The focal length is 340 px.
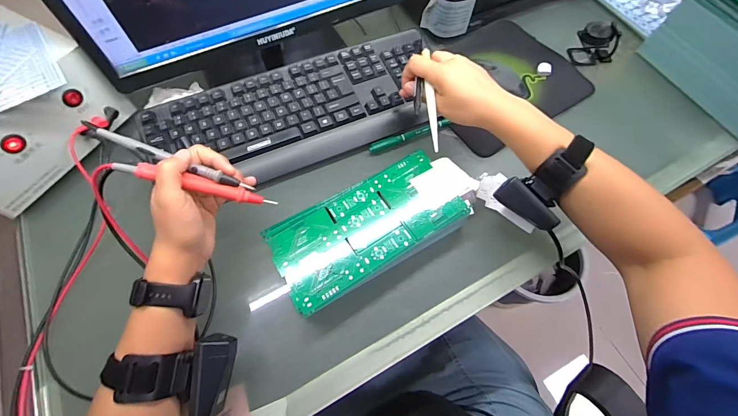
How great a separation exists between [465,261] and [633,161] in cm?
47.2

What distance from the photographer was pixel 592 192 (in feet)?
1.097

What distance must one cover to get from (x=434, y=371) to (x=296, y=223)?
1.203ft

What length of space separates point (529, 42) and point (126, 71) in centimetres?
62.5

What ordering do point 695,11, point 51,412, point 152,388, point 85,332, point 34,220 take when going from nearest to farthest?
point 152,388, point 51,412, point 85,332, point 34,220, point 695,11

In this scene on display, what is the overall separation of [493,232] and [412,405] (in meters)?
0.249

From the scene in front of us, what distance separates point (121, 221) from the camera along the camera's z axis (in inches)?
18.90

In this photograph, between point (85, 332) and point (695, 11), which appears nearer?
point (85, 332)

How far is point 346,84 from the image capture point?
49.5 cm

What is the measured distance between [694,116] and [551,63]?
9.42 inches

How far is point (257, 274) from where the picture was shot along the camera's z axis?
1.341 feet

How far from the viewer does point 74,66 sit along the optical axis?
0.410m

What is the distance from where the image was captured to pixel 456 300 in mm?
397

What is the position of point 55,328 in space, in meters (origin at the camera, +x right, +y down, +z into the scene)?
(-0.344, 0.132, 0.372)

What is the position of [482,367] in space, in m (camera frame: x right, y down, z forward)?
(0.189, 0.263, 0.558)

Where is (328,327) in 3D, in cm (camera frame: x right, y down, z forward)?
(-4.6, 13.5, 38.3)

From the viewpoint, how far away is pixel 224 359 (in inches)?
12.07

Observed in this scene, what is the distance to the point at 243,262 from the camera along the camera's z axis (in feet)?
1.347

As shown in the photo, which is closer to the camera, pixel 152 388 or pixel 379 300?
pixel 152 388

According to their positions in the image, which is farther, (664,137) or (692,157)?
(664,137)

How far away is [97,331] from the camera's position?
0.392 meters

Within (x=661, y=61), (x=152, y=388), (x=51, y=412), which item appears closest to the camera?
(x=152, y=388)

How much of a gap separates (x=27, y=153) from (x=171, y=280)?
0.286 m
